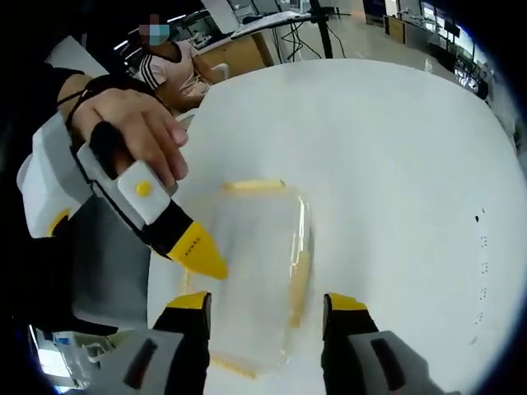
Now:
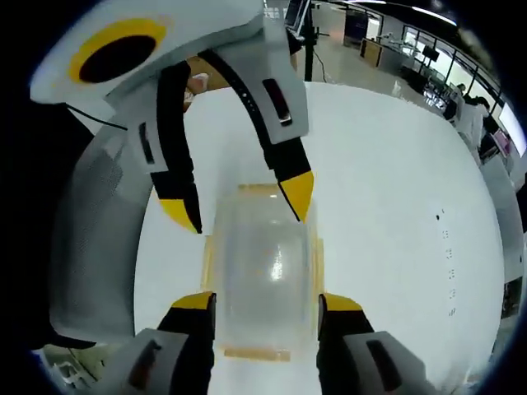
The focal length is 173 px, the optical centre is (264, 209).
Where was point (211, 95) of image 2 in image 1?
[225, 86]
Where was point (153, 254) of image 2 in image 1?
hidden
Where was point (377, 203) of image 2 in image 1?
[405, 198]
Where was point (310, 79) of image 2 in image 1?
[331, 56]
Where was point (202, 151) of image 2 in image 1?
[213, 145]
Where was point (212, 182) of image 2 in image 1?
[220, 176]
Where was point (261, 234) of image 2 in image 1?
[263, 232]
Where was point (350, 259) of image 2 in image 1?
[363, 268]
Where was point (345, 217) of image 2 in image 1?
[362, 215]
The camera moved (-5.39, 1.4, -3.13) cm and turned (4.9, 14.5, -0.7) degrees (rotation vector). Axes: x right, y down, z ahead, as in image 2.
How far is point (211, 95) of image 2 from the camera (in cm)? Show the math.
Same point in image 1: (225, 86)
Lens distortion: too large to triangulate
Depth by eye ≈ 44.9 cm
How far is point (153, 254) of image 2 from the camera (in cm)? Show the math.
Same point in image 1: hidden, so can't triangulate
Depth by eye ≈ 24.2 cm
